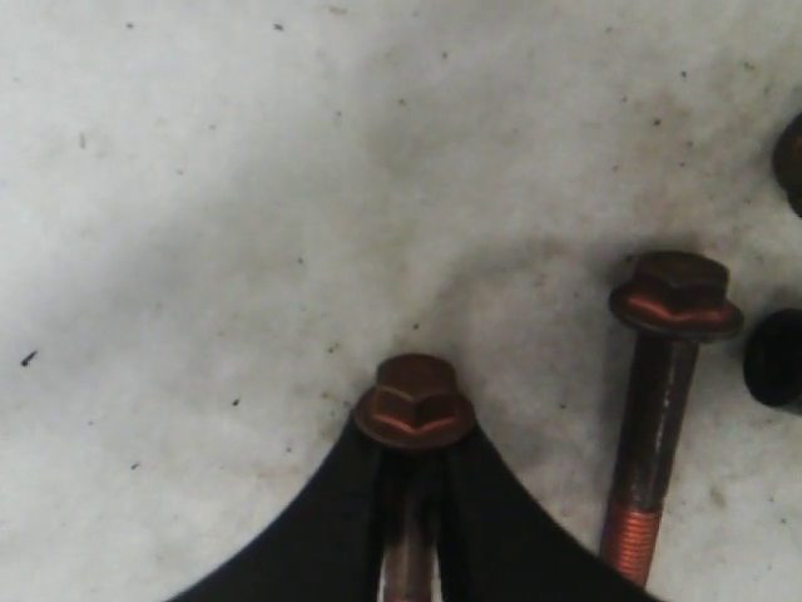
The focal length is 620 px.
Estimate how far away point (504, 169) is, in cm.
9.6
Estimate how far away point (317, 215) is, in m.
0.097
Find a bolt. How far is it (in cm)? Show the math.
Position in the image: (414, 403)
Edge pixels: (363, 431), (456, 383)
Size in pixels = √((456 − 363)² + (431 − 383)²) = 105 px
Physical size ≈ 1.7 cm
Depth = focal length × physical size ÷ size in pixels = 620 × 1.7 ÷ 105 = 10.0 cm
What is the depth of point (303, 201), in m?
0.096
